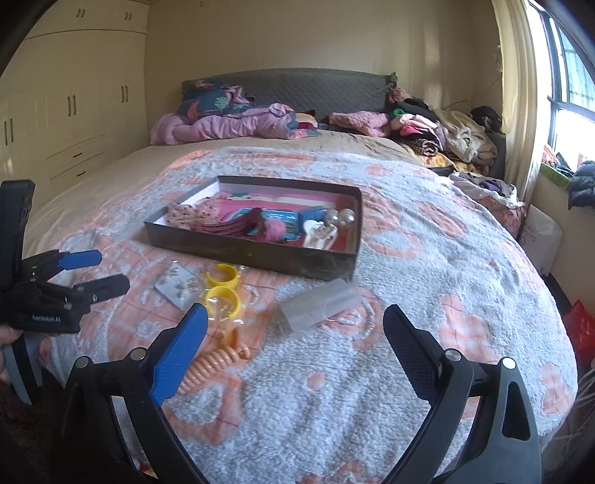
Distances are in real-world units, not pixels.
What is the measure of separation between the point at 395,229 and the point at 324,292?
196 millimetres

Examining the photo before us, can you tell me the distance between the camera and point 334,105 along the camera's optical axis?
70.12 inches

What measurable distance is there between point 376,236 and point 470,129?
1.707 meters

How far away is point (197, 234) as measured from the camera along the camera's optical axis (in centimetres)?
26.4

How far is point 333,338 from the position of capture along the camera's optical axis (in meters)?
0.194

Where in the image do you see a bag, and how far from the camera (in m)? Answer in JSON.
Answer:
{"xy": [222, 286], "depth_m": 0.223}

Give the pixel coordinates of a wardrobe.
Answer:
[74, 100]

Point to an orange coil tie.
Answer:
(216,361)

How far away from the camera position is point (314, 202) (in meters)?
0.429

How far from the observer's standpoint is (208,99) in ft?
4.178

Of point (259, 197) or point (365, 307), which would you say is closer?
point (365, 307)

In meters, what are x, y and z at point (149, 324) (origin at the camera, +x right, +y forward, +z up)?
(-0.152, 0.192, -0.084)

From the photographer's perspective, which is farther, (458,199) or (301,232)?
(458,199)

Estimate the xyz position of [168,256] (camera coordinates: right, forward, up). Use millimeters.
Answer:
(-175, 281, -17)

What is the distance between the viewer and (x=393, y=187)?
54.7 centimetres

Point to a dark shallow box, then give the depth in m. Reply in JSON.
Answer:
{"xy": [257, 255], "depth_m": 0.258}

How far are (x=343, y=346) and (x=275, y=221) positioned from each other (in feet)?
0.571

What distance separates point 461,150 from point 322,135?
3.379 feet

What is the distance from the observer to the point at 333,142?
1149 millimetres

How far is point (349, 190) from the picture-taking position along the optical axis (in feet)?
1.363

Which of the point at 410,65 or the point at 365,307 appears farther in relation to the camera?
the point at 410,65

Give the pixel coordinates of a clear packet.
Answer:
(320, 305)
